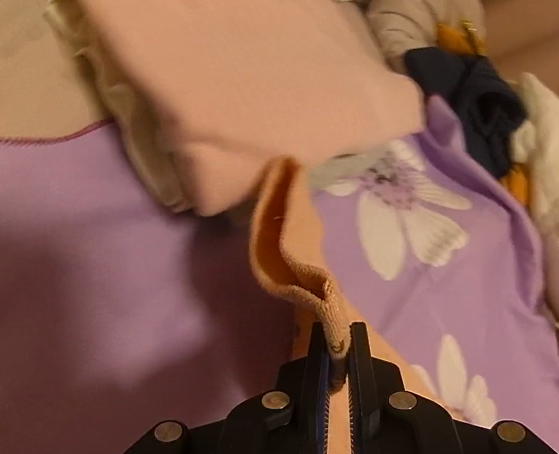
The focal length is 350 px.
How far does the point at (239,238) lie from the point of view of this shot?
roughly 177 millimetres

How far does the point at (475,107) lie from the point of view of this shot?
roughly 451 millimetres

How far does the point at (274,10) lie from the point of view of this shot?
roughly 164 millimetres

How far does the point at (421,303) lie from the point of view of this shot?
roughly 293 millimetres

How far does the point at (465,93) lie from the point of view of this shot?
roughly 437 millimetres

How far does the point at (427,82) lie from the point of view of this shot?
roughly 454 millimetres

